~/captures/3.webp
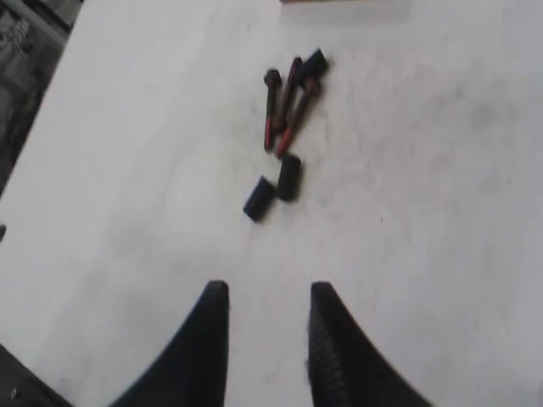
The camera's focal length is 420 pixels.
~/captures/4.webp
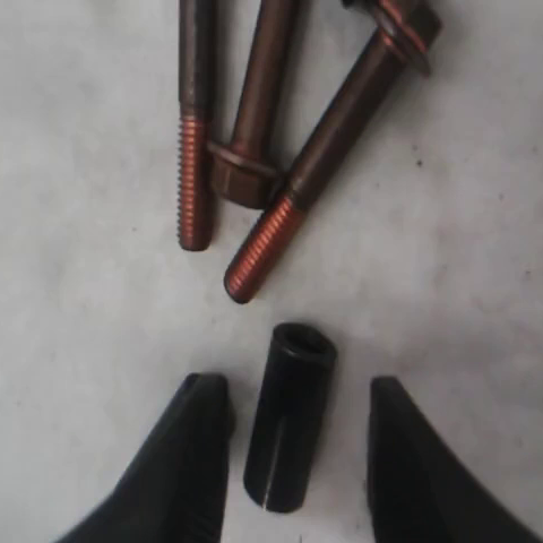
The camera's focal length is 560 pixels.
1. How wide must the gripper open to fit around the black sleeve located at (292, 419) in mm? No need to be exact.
16 millimetres.
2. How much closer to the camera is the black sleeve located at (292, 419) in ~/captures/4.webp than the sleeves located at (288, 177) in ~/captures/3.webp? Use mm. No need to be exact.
213 millimetres.
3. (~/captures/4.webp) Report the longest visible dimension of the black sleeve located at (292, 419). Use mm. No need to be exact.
46 millimetres.
